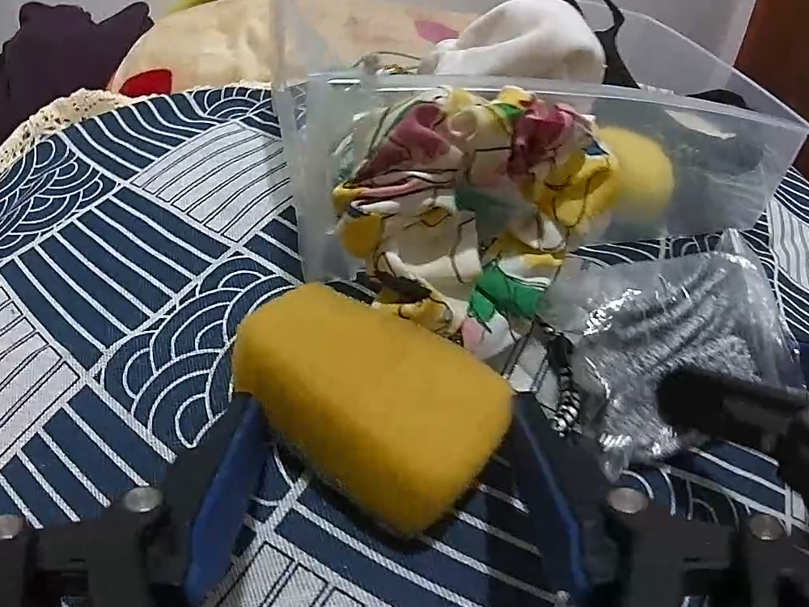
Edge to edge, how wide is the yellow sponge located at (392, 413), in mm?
42 mm.

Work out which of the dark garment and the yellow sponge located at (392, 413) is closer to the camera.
The yellow sponge.

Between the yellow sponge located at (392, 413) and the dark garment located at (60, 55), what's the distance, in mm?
671 mm.

